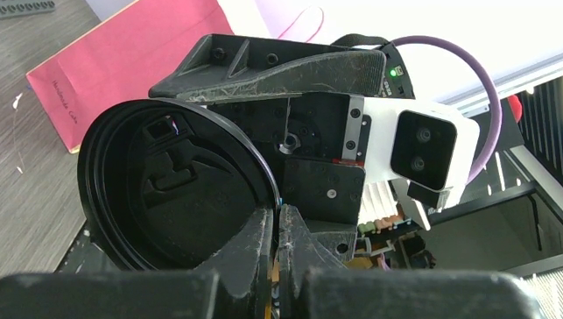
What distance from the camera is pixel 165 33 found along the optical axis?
42.5cm

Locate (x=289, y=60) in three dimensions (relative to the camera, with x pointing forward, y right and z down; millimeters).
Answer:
(207, 4, -54)

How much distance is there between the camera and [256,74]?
0.19m

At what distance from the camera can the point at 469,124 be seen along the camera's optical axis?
21.3cm

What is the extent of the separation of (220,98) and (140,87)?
0.32 meters

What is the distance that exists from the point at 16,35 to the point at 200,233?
0.47 metres

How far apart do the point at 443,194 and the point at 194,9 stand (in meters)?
0.33

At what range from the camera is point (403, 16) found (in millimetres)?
694

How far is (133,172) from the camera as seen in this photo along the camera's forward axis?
166 millimetres

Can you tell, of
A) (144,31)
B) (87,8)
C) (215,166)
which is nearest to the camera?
(215,166)

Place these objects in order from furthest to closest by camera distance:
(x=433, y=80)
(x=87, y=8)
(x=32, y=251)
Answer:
(x=433, y=80), (x=87, y=8), (x=32, y=251)

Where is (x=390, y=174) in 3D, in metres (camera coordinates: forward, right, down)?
(0.246, 0.071, 0.010)

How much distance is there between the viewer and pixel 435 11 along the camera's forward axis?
68.8 cm

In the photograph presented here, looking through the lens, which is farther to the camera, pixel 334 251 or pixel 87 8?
pixel 87 8

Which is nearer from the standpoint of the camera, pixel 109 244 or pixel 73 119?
pixel 109 244

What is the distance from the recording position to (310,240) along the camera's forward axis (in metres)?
0.10

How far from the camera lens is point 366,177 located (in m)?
0.25

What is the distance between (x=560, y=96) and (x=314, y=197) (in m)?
4.40

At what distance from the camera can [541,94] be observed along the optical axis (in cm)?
395.1

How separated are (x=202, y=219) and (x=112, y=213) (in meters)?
0.04

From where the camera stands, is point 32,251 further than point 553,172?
No

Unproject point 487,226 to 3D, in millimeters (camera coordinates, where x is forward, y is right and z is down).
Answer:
(4343, 2378, 773)

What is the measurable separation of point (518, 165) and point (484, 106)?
440.2 cm
